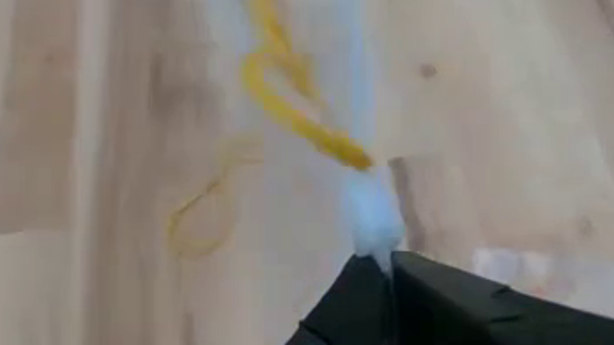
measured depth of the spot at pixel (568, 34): 379 mm
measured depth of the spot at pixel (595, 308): 293 mm
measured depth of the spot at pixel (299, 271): 302 mm
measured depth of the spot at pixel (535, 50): 372 mm
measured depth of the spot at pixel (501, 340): 61 mm
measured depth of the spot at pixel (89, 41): 367 mm
